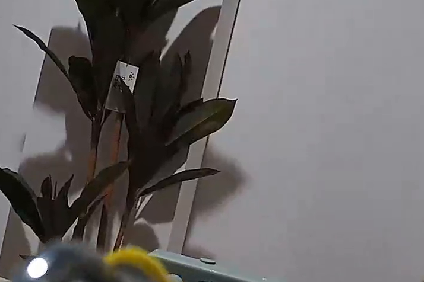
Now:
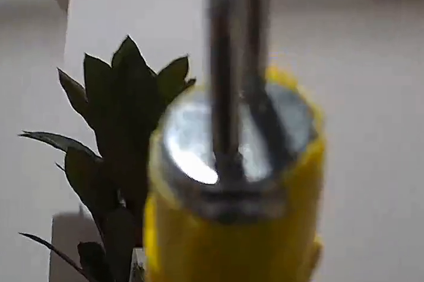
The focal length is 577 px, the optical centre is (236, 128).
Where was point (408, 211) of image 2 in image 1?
[389, 92]
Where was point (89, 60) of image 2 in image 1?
out of view
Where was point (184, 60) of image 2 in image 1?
out of view
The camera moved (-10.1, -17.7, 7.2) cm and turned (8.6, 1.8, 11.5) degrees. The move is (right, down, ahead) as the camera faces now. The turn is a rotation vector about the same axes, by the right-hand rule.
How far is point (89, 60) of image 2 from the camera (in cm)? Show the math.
Match in image 1: out of view, so can't triangulate
Depth ~ 129.1 cm
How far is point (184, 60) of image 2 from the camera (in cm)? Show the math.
Match in image 1: out of view, so can't triangulate
Depth ~ 131.1 cm
